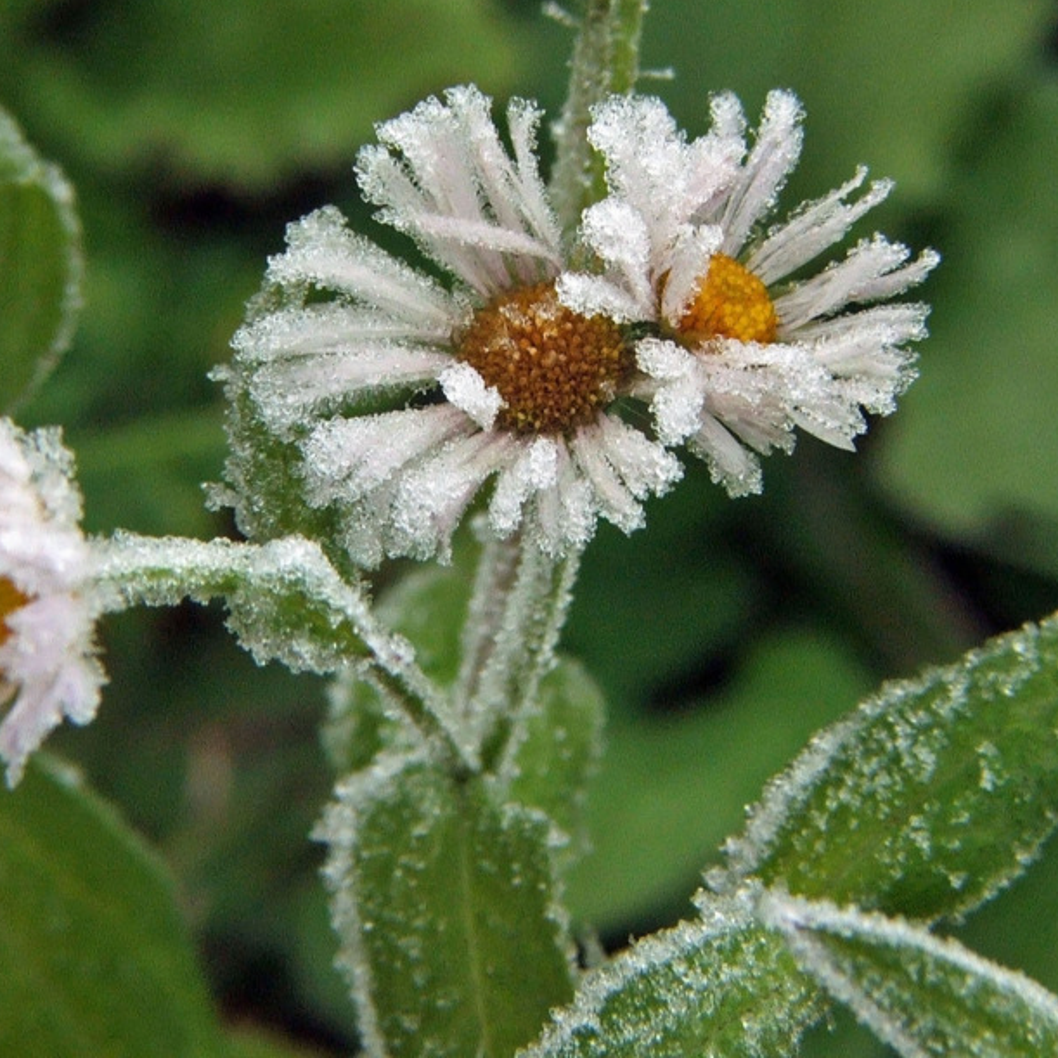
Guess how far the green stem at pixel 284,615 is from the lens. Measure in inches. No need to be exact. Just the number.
5

